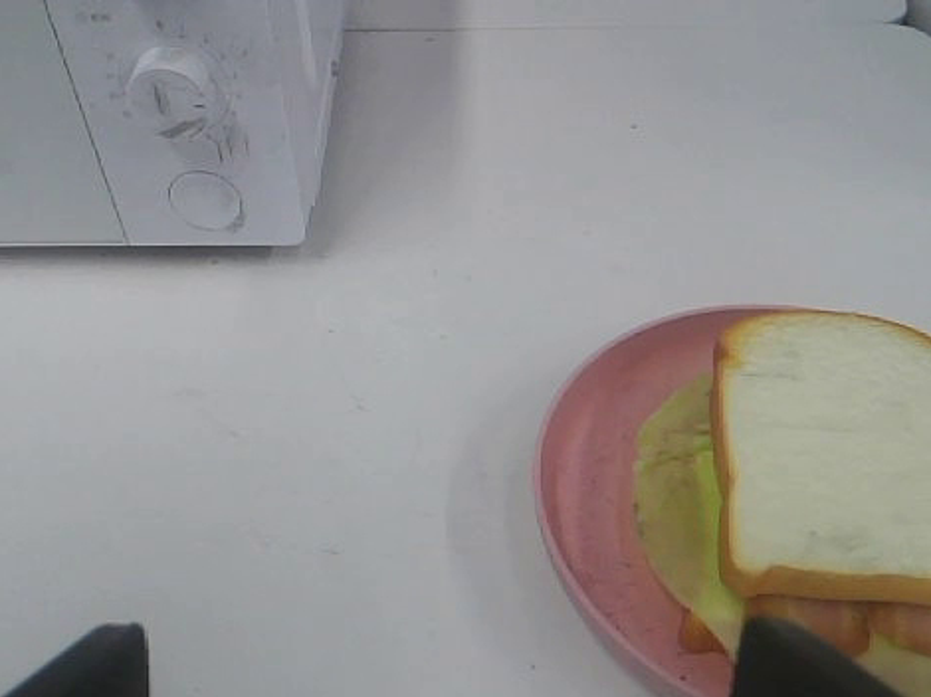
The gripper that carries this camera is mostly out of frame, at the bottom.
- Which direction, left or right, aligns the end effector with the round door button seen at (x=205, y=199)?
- Left.
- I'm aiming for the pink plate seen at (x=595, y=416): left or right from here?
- Right.
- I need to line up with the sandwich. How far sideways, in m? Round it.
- 0.15 meters right.
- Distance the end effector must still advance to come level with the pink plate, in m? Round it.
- Approx. 0.32 meters.
